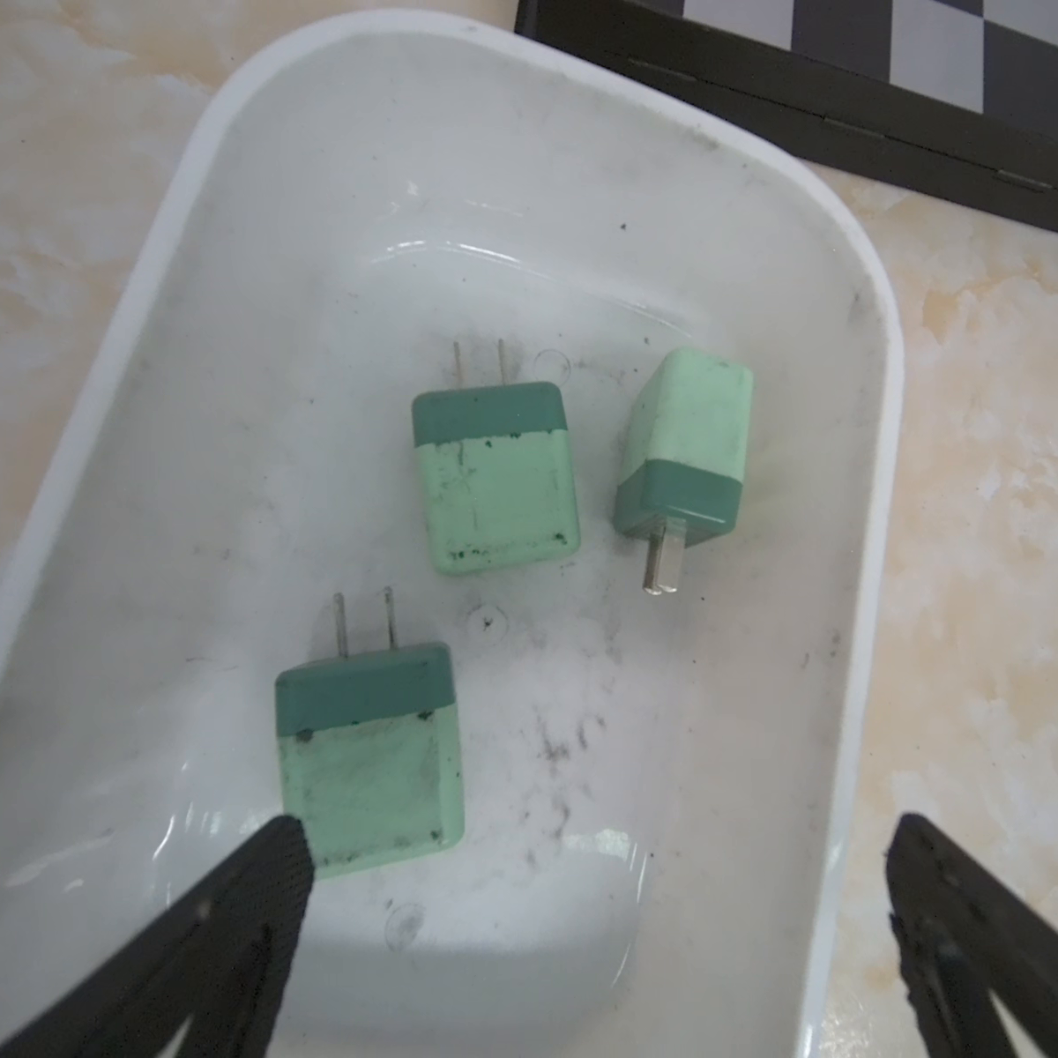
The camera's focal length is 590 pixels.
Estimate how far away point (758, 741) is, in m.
0.15
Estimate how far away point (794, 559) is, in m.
0.16
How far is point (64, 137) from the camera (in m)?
0.17
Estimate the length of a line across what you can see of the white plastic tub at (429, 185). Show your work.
Real size ≈ 16.1 cm
Edges: (29, 520), (872, 632)
Apparent size = sqrt((872 - 29)^2 + (632 - 520)^2) = 850 px
